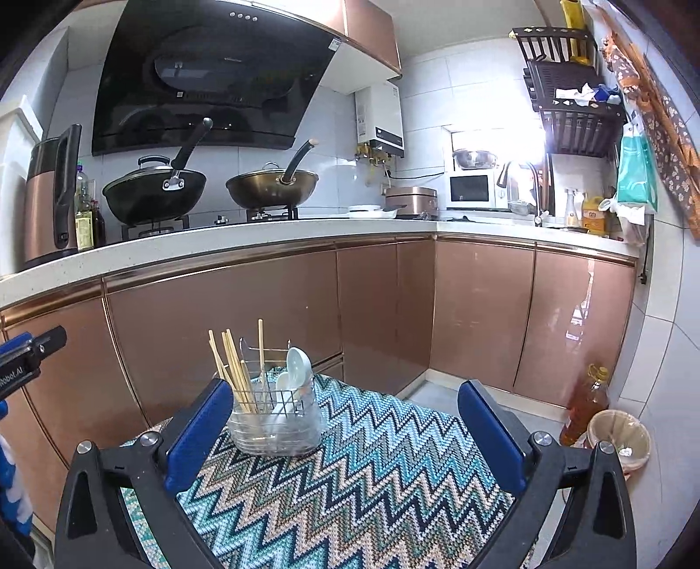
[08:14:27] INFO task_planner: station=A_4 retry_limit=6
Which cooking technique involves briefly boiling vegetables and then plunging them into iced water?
Blanching
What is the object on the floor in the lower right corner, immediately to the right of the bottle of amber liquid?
A waste bin
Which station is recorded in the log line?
A_4
In terms of depth, which comes first from the camera: the zigzag-patterned cloth at (372, 473) or the point at (493, 269)?
Comparing the zigzag-patterned cloth at (372, 473) with the point at (493, 269), the nearer to the camera is the zigzag-patterned cloth at (372, 473).
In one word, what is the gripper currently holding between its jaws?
Nothing
what depth is the white counter at (263, 237) at
[mm]
The z-distance from the camera to the white counter at (263, 237) is 550 mm.
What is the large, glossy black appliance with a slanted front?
A range hood
